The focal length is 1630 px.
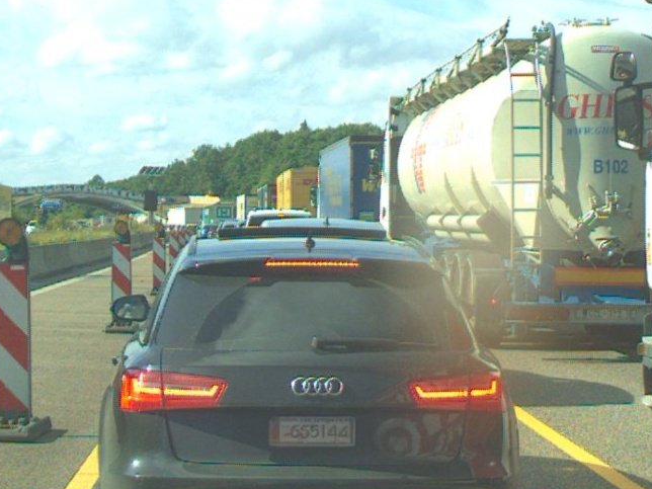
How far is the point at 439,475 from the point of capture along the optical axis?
648 cm

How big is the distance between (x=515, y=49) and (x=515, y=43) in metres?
0.11

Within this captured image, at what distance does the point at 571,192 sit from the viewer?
1876cm

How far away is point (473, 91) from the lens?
74.2 ft

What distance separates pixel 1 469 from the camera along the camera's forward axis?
1015 cm

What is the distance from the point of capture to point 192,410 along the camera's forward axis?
6.55 m

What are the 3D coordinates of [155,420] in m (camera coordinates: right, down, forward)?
(-0.68, 0.67, 6.56)

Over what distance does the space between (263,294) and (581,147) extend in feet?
41.1

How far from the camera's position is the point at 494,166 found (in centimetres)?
1972

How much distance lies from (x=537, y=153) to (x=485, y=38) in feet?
7.85

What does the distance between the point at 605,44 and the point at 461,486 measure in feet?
42.8

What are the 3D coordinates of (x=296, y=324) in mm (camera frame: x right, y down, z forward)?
(-120, 309, 6603)

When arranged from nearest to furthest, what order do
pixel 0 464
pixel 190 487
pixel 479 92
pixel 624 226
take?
pixel 190 487
pixel 0 464
pixel 624 226
pixel 479 92

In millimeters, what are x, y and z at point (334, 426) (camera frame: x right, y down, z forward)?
(34, 690, 6521)

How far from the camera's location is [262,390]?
6.45 meters

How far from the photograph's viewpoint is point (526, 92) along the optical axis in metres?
18.9

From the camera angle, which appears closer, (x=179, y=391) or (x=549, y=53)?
(x=179, y=391)

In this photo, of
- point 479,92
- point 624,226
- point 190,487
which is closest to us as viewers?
point 190,487

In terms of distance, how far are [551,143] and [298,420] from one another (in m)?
12.7

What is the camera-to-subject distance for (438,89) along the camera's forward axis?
25.9 metres

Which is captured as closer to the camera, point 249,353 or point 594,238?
point 249,353

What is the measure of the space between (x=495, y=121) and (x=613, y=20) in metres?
1.86

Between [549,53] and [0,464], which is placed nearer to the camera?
[0,464]
